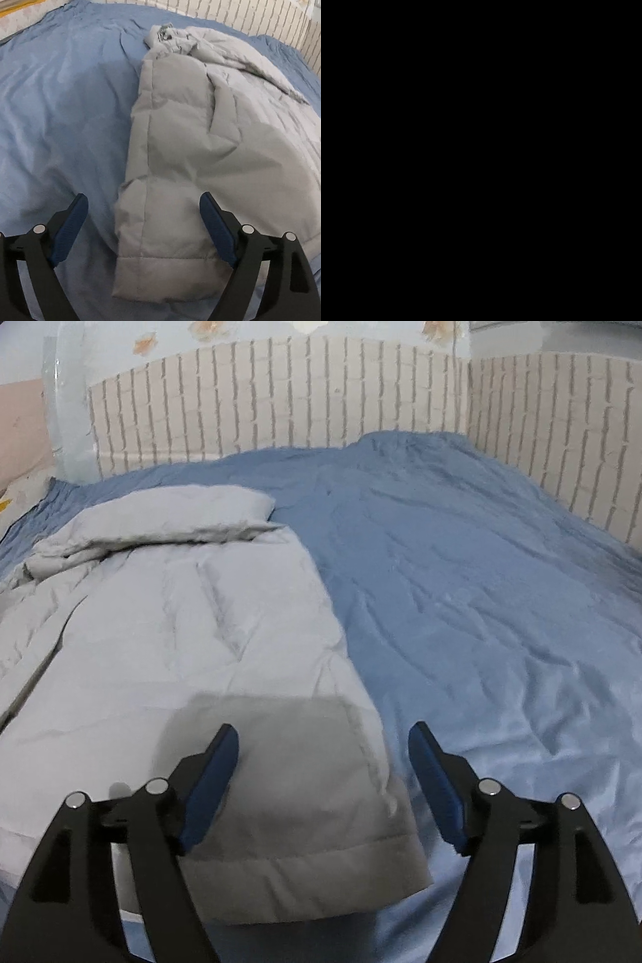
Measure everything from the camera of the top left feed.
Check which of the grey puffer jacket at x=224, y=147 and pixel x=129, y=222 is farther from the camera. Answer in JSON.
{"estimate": "grey puffer jacket at x=224, y=147"}

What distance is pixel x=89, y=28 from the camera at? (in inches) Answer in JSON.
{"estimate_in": 17}

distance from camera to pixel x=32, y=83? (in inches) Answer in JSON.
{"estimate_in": 8}

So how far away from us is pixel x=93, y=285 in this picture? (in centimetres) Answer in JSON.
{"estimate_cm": 10}

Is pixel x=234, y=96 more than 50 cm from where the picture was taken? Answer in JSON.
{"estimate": false}

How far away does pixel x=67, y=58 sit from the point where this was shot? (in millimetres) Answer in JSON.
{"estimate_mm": 270}

